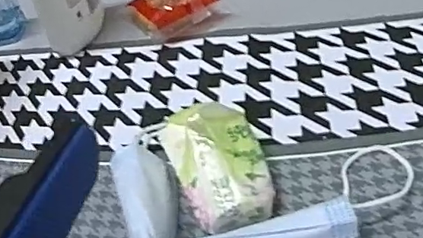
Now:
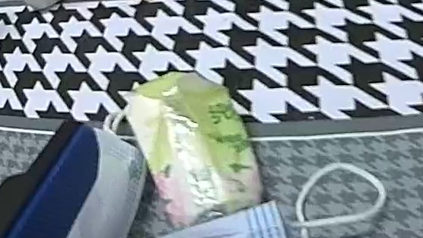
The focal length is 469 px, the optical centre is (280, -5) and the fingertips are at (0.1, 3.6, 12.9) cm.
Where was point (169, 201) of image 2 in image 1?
[197, 207]
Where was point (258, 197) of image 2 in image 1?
[270, 199]
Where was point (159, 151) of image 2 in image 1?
[187, 167]
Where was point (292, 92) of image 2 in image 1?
[305, 118]
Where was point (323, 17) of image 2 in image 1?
[326, 55]
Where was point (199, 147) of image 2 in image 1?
[219, 161]
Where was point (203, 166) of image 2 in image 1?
[223, 175]
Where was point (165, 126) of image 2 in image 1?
[191, 146]
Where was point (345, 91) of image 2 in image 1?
[350, 114]
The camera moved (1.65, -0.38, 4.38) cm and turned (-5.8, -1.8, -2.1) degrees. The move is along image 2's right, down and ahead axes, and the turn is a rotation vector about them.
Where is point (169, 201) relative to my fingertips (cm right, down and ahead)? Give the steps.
Match in image 1: (197, 207)
Lens distortion: large, but it has little effect on this depth
Corrected for the turn = (197, 207) rotated by (5.8, 1.8, 2.1) degrees = (209, 149)
Disparity in y = 149 - 201 = -52 px
Pixels from centre = 149 - (-5) = 154 px
Depth = (focal length * move down - pixels from centre * move ahead) / disparity = (469 * (-0.38) - 154 * 4.38) / (-52) = (-178.22 - 674.52) / (-52) = -852.74 / (-52) = 16.4 cm
Right of the camera ≈ -4.3 cm
Down from the camera ≈ 7.9 cm
From the fingertips = (right, down, depth) - fingertips = (-4.3, 7.9, 16.4) - (0.1, 3.6, 12.9) = (-4.4, 4.3, 3.5) cm
Between the fingers? no
